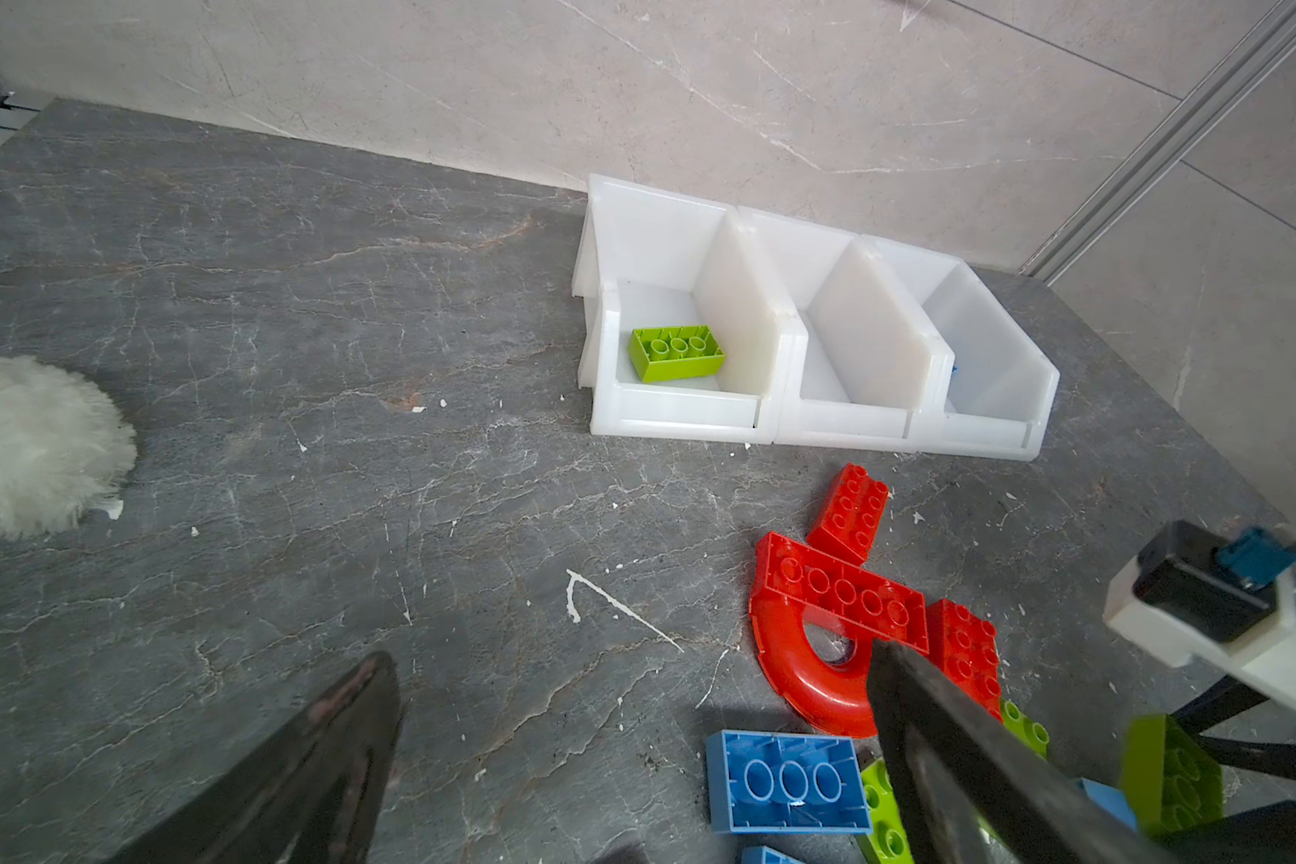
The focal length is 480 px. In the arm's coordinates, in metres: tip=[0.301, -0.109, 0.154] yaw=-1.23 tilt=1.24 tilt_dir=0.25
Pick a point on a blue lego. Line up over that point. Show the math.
Blue lego: at (783, 781)
Going straight down, the gripper lands at: (545, 803)
Error right in the picture: about 0.101 m
Error up in the picture: about 0.009 m
Picture right, in the arm's axes = (cos(yaw), sin(yaw)) = (cos(-1.23), sin(-1.23)) = (0.334, -0.942)
Picture up, in the arm's axes = (-sin(yaw), cos(yaw)) = (0.942, 0.334)
Move = error right * picture right + error up * picture up = 0.101 * (0.334, -0.942) + 0.009 * (0.942, 0.334) = (0.042, -0.092) m
Goal = tip + move = (0.301, -0.109) + (0.042, -0.092) = (0.343, -0.201) m
Distance to move = sqrt(0.042^2 + (-0.092)^2) = 0.101 m
Lined up to begin with (within 0.02 m)? 0.101 >= 0.02, so no
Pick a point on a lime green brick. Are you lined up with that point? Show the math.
Lime green brick: at (672, 352)
Going straight down, the gripper lands at: (545, 803)
Error right in the picture: about 0.053 m
Error up in the picture: about 0.235 m
Picture right, in the arm's axes = (cos(yaw), sin(yaw)) = (cos(-1.23), sin(-1.23)) = (0.334, -0.942)
Picture up, in the arm's axes = (-sin(yaw), cos(yaw)) = (0.942, 0.334)
Move = error right * picture right + error up * picture up = 0.053 * (0.334, -0.942) + 0.235 * (0.942, 0.334) = (0.239, 0.029) m
Goal = tip + move = (0.301, -0.109) + (0.239, 0.029) = (0.540, -0.080) m
Distance to move = sqrt(0.239^2 + 0.029^2) = 0.241 m
Lined up (within 0.02 m)? 0.241 >= 0.02, so no
